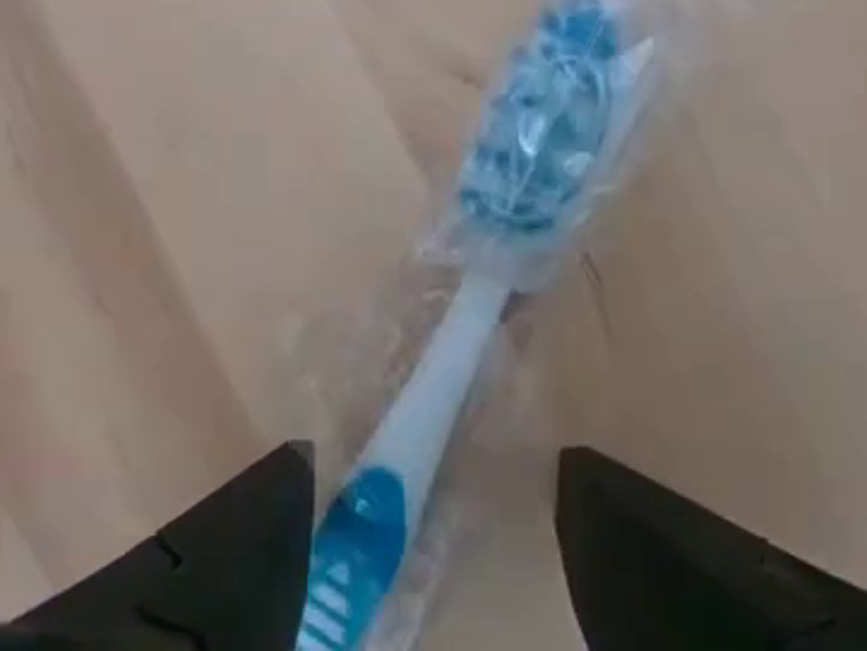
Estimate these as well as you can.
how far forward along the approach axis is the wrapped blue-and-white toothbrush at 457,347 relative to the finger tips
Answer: 7 mm
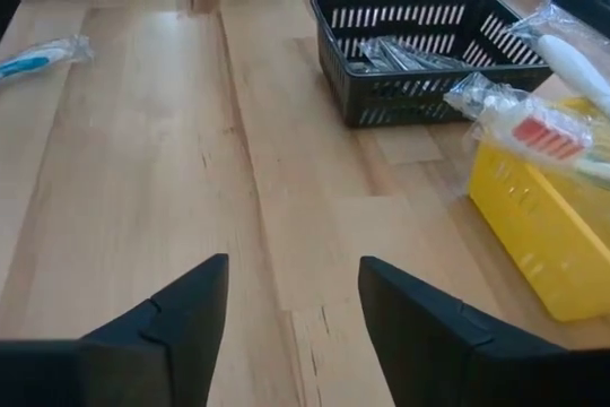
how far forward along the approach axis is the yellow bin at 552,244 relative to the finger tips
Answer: 53 mm
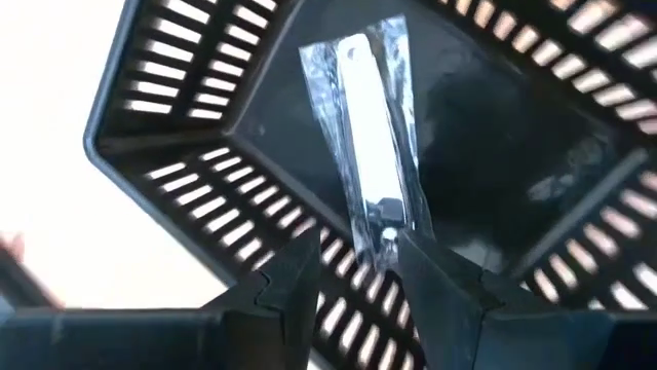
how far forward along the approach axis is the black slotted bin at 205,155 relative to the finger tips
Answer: 31 mm
